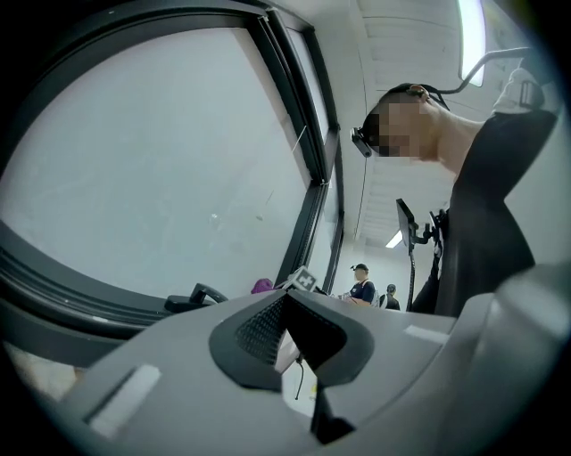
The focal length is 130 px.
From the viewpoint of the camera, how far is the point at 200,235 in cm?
26.6

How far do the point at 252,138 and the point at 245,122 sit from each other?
0.05m

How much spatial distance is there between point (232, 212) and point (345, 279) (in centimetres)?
366.7

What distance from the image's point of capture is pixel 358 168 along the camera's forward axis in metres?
1.66

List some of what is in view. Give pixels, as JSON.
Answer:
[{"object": "cloth", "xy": [261, 285]}]

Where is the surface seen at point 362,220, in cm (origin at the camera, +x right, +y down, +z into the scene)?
(169.9, -14.9, 275.6)

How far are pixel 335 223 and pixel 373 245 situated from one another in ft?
6.01

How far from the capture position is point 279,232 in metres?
0.58

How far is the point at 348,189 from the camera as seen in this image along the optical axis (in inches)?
82.05

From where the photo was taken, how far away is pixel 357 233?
10.922ft

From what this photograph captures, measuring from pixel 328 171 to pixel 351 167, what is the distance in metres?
1.22

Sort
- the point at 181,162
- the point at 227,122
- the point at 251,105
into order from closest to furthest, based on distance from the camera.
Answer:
the point at 181,162 → the point at 227,122 → the point at 251,105

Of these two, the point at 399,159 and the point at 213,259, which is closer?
the point at 213,259

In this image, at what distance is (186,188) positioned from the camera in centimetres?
22.5

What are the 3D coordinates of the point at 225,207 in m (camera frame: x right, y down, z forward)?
(-0.152, -0.050, 0.319)

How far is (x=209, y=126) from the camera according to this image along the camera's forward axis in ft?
0.76

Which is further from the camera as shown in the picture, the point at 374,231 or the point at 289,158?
the point at 374,231

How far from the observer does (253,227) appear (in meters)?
0.43
